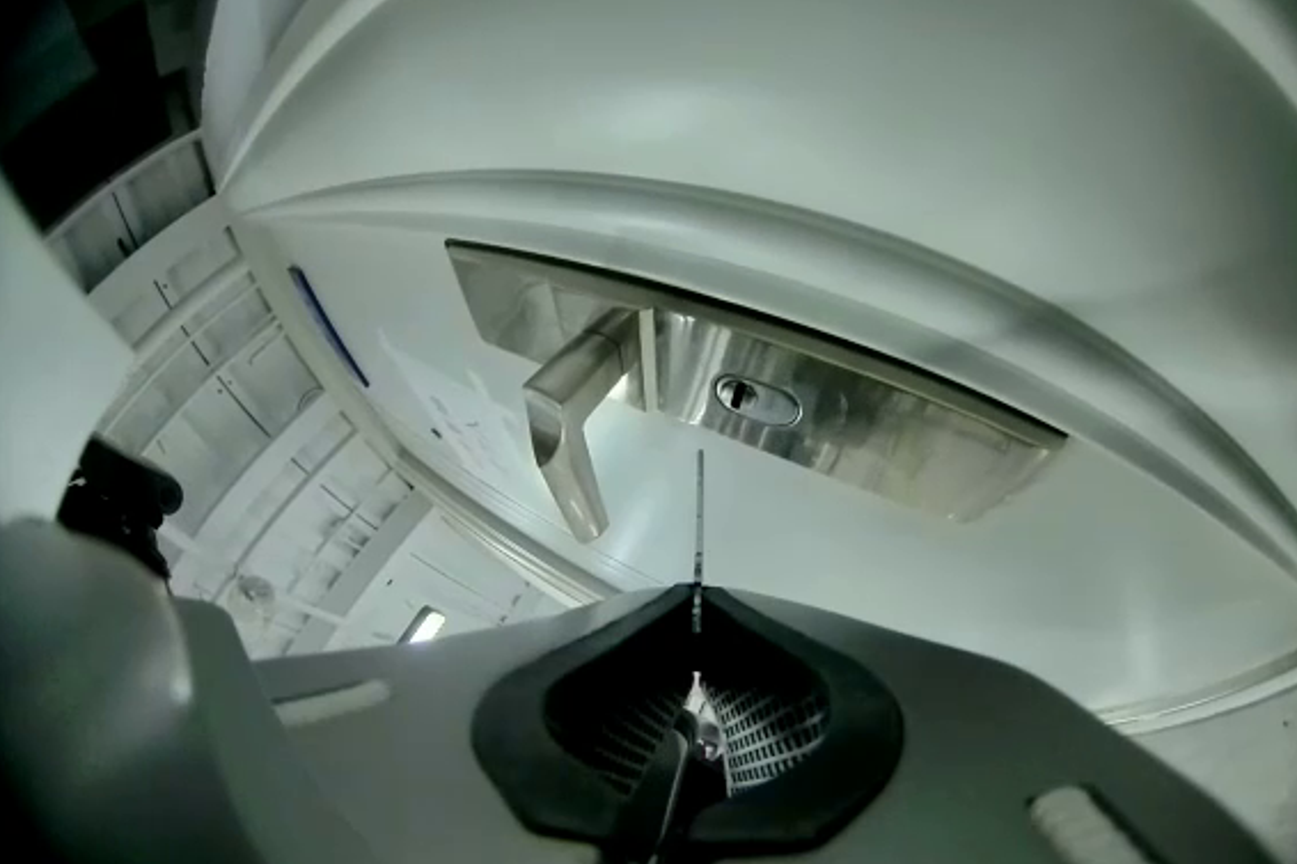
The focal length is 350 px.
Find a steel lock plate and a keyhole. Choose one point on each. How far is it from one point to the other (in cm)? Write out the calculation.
Steel lock plate: pixel (920, 443), depth ≈ 12.2 cm
Keyhole: pixel (759, 402), depth ≈ 14.3 cm
Gap across the image ≈ 6.3 cm
Depth gap = 14.3 - 12.2 = 2.1 cm
Straight-line distance = √(gap across the image² + depth gap²) = √(6.3² + 2.1²) = 6.6 cm
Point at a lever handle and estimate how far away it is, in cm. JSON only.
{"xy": [569, 429], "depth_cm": 13.9}
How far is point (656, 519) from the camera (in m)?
0.32
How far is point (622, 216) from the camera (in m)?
0.08
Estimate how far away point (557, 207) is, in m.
0.09
